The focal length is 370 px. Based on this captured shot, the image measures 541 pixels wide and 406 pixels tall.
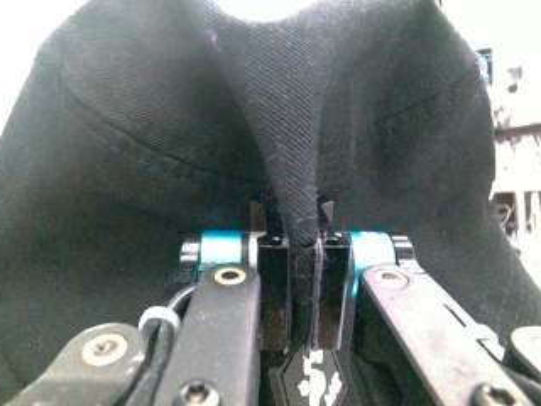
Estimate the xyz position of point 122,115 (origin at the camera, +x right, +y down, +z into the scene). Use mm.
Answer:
(-37, -22, 91)

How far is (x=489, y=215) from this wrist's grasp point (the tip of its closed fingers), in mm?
108

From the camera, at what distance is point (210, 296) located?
0.228 feet

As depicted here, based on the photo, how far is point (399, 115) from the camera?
0.132 m

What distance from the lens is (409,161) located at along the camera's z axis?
13.7 cm

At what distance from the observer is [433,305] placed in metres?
0.069

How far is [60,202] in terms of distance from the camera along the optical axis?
98mm

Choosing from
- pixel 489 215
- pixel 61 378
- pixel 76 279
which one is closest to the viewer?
pixel 61 378

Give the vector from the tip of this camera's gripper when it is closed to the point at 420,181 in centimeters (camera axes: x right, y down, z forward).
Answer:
(5.3, -1.6, 3.0)

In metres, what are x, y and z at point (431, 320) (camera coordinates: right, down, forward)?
(0.028, 0.020, 0.065)

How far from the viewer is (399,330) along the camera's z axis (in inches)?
2.48

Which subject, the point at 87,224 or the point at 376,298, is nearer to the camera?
the point at 376,298

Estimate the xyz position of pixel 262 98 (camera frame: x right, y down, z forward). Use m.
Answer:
(-0.002, -0.023, 0.082)

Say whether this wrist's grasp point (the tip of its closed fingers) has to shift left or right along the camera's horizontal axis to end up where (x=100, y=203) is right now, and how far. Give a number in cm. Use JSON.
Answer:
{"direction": "left", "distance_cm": 5.2}

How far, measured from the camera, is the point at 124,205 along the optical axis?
103 millimetres

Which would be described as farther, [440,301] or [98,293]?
[98,293]

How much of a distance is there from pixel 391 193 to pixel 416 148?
1.9 centimetres

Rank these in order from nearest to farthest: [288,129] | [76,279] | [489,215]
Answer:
[288,129], [76,279], [489,215]

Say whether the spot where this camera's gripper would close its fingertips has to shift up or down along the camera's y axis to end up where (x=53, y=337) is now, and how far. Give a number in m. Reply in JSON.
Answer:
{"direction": "down", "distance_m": 0.033}

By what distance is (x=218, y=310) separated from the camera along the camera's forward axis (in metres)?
0.066

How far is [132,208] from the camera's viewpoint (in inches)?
4.09

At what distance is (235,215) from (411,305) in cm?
6.0

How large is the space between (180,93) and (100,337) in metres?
0.061

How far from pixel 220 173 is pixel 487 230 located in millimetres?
128

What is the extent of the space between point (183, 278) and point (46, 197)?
0.049 meters
